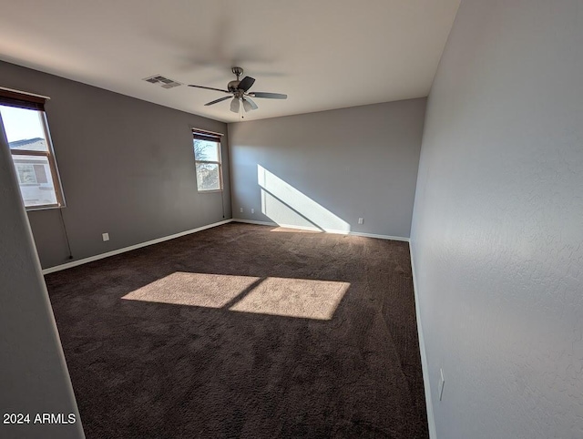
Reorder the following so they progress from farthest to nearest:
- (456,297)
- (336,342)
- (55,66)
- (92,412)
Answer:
(55,66) > (336,342) > (92,412) > (456,297)

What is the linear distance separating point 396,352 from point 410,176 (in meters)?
3.38

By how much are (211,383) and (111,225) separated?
11.4 feet

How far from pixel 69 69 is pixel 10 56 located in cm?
47

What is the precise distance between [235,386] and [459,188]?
1792 millimetres

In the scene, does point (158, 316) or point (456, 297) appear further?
point (158, 316)

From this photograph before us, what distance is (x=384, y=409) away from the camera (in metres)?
1.33

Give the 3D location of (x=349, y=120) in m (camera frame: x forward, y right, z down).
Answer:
(4.48, 1.15, -1.97)

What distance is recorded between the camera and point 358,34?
6.85ft

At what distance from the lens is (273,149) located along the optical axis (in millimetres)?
5324

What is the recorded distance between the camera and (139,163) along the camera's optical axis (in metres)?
4.02

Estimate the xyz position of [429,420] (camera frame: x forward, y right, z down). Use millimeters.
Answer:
(1259, 771, 1122)

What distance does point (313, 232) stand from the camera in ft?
16.8

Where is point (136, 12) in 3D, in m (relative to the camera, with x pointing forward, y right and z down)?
(1.79, -1.24, -1.65)

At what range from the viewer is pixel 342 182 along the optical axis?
479 cm

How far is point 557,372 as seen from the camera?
1.38 ft

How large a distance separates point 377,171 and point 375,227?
113 centimetres

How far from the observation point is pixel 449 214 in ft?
4.41

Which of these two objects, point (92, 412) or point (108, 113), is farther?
point (108, 113)

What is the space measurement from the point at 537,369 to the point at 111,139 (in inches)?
192

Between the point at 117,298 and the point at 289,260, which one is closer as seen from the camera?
the point at 117,298

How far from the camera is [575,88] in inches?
17.4

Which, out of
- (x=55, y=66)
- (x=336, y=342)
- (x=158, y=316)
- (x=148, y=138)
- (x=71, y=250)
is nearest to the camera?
(x=336, y=342)
